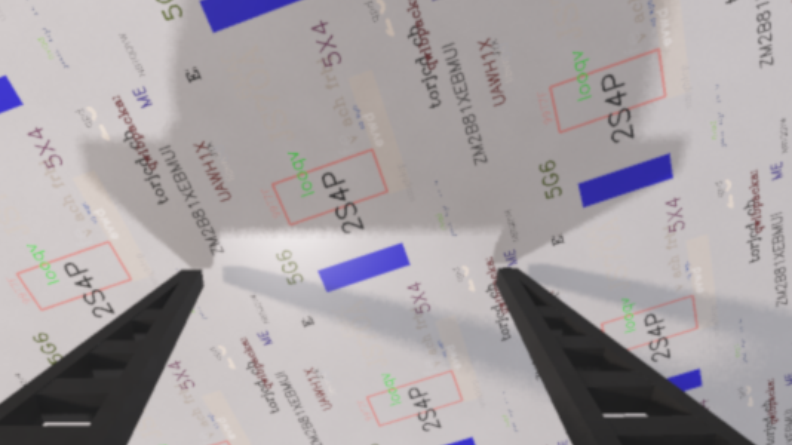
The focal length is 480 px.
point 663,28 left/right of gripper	Right.
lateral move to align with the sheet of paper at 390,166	1 centimetre right.
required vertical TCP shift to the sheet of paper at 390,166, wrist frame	2 centimetres up.
